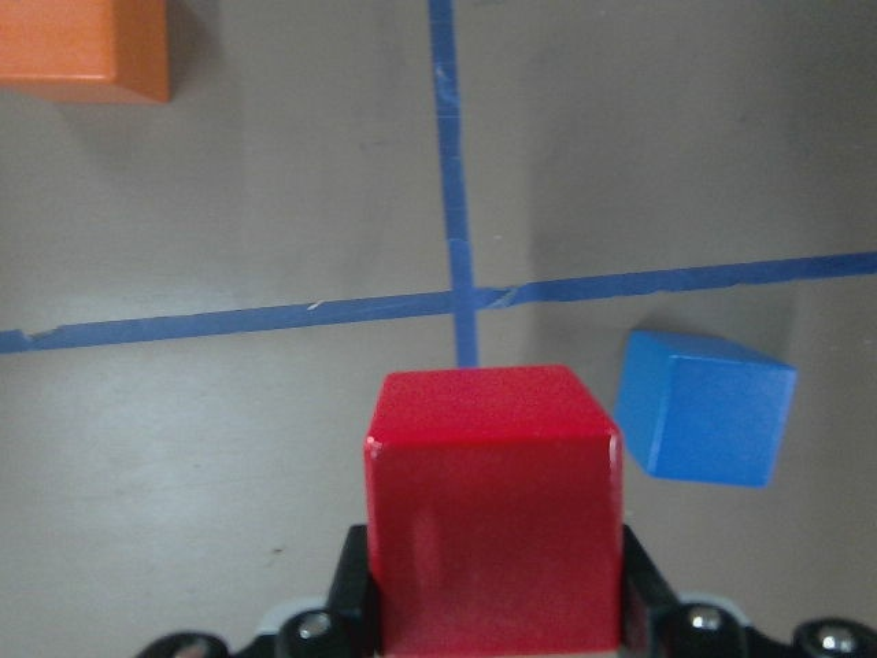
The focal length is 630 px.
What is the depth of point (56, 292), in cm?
26.9
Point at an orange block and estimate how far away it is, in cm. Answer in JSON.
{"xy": [71, 51], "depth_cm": 20.8}
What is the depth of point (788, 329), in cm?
28.6
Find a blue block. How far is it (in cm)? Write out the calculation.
Position in the image: (702, 407)
Endpoints: (618, 393), (783, 426)
Size in the image = sqrt((783 - 618)^2 + (426 - 393)^2) = 168 px
Real size ≈ 6.6 cm
Distance = focal length * real size / size in the image = 630 * 6.6 / 168 = 24.8 cm
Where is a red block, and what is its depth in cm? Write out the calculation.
Position in the image: (495, 462)
Endpoints: (368, 516), (620, 506)
Size in the image = sqrt((620 - 368)^2 + (516 - 506)^2) = 252 px
Real size ≈ 4.9 cm
Distance = focal length * real size / size in the image = 630 * 4.9 / 252 = 12.2 cm
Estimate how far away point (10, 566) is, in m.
0.291
